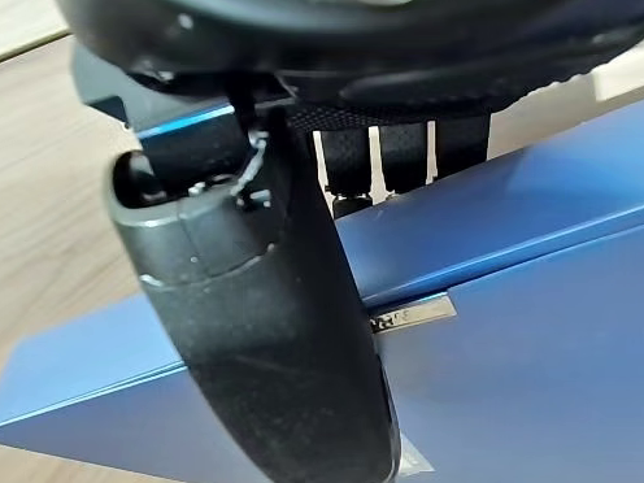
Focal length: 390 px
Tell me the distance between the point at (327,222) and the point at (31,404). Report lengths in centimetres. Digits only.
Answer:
11.9
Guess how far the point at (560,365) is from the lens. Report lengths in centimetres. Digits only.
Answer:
9.2
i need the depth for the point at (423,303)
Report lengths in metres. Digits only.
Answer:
0.079
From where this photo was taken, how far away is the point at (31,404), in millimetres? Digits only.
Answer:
126
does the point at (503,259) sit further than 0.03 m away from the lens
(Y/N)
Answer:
Y
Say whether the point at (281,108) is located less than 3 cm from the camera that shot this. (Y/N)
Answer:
N
